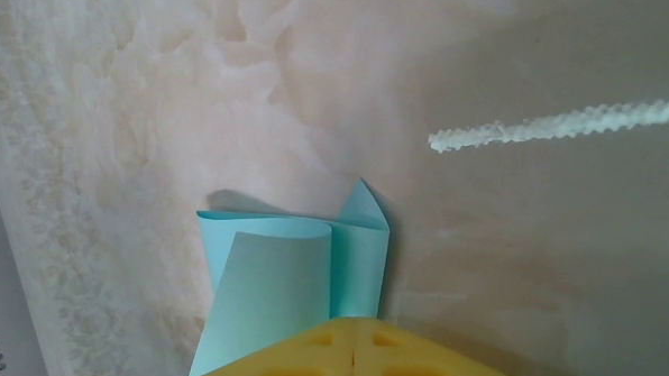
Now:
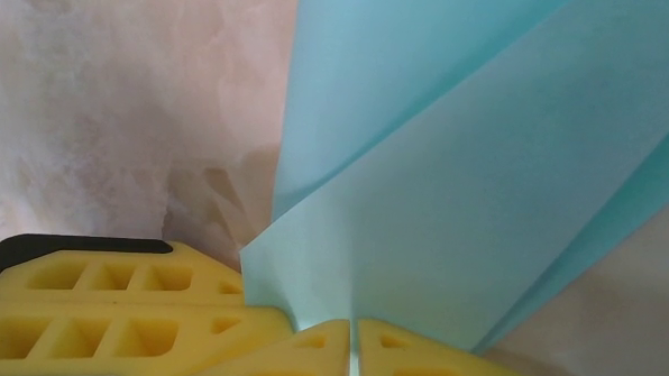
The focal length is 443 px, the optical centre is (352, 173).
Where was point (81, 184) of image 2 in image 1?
[138, 323]
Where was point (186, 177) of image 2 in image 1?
[186, 322]
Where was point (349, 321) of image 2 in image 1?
moved
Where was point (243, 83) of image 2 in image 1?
[199, 267]
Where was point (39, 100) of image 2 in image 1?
[111, 266]
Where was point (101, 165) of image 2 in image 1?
[146, 311]
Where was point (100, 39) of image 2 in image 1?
[134, 233]
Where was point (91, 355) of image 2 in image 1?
out of view
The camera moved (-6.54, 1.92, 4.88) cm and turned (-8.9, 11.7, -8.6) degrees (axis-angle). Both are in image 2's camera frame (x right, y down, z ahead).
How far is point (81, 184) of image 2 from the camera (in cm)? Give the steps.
Same point in image 1: (138, 323)
Lens distortion: small
Corrected for the turn = (138, 323) rotated by (8.9, -11.7, 8.6) degrees = (6, 221)
Parallax in x = 6 - 81 = -75 px
Pixels from centre = 6 - 352 = -346 px
Depth = (focal length · move right - pixels from centre · move ahead) / parallax = (443 · (-6.54) - (-346) · 4.88) / (-75) = (-2897.22 - (-1688.48)) / (-75) = -1208.74 / (-75) = 16.1 cm
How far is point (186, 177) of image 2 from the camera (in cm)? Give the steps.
Same point in image 1: (186, 322)
Lens distortion: small
Corrected for the turn = (186, 322) rotated by (8.9, -11.7, 8.6) degrees = (64, 226)
Parallax in x = 64 - 186 = -122 px
Pixels from centre = 64 - 352 = -288 px
Depth = (focal length · move right - pixels from centre · move ahead) / parallax = (443 · (-6.54) - (-288) · 4.88) / (-122) = (-2897.22 - (-1405.44)) / (-122) = -1491.78 / (-122) = 12.2 cm
